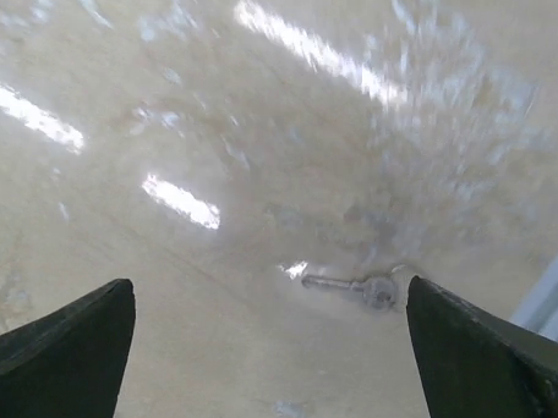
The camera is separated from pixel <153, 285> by 0.23 m.
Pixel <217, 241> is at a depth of 0.23 m.
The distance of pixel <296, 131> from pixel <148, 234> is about 0.09 m.
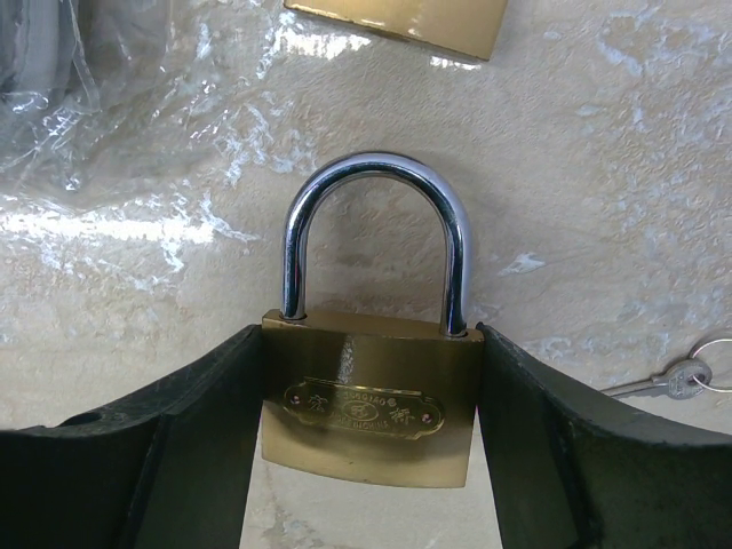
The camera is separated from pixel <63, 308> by 0.17 m.
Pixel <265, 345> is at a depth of 0.13 m.
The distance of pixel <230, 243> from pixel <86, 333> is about 0.07 m.
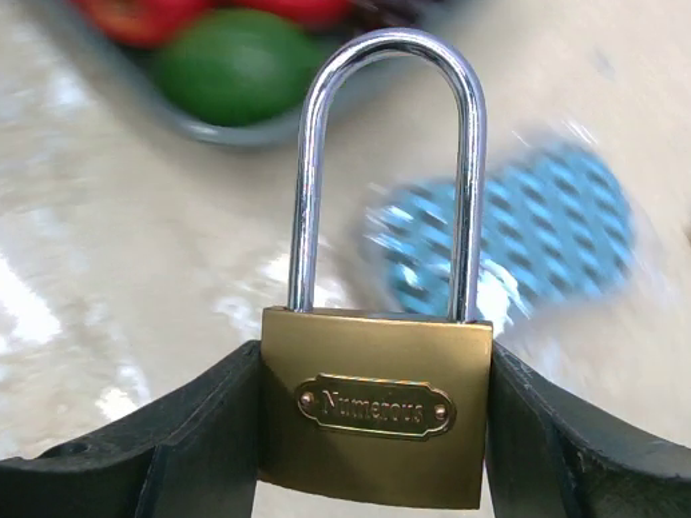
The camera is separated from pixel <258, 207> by 0.31 m.
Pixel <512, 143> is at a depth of 0.34 m.
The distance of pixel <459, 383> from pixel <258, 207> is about 0.22 m.
